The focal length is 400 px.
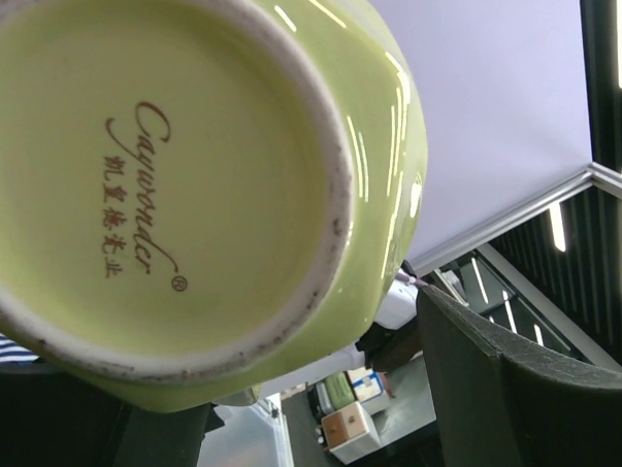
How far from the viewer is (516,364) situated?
0.242 ft

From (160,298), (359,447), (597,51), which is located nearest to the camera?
(160,298)

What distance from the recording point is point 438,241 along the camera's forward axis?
87.2 centimetres

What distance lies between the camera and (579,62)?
71.4 cm

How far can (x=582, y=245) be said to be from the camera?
3.09 meters

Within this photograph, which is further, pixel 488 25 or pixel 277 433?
pixel 277 433

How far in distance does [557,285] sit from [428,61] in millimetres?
3652

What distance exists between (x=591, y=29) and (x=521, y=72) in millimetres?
1872

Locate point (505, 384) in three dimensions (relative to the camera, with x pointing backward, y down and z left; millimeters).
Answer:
(-74, 28, -37)

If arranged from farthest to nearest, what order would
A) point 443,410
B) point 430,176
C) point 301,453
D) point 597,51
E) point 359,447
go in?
point 359,447
point 301,453
point 597,51
point 430,176
point 443,410

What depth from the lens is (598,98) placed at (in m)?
2.23

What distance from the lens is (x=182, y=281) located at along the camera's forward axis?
6.3 centimetres

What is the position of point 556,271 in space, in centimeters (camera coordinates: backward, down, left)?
(-353.3, 34.4, -221.8)

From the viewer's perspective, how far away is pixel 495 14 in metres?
0.64

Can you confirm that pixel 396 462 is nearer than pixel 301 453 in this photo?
No

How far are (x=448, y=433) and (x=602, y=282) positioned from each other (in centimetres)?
367.3

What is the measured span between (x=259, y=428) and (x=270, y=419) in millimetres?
89

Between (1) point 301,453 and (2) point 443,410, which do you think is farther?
(1) point 301,453

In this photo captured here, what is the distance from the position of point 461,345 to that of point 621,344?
3949mm

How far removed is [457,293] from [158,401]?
4.64m

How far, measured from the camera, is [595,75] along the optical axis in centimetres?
216.5

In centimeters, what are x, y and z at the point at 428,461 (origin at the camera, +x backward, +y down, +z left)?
(-395.8, 229.6, -118.3)

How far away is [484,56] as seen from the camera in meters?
0.67
